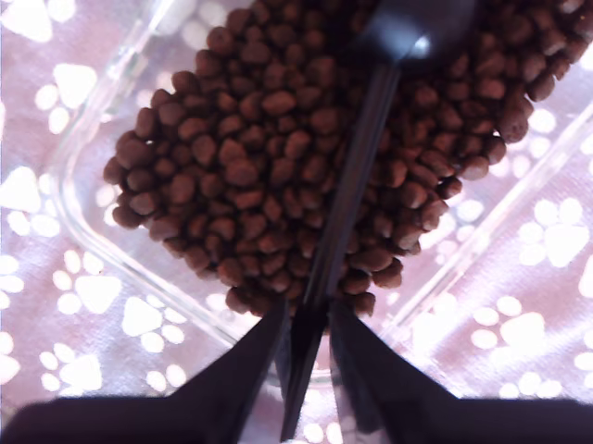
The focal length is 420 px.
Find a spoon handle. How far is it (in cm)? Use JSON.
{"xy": [309, 323], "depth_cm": 12.2}
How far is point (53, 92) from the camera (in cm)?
17.6
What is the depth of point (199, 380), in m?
0.08
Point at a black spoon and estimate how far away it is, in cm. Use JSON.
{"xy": [410, 34], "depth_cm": 11.7}
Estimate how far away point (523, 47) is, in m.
0.13
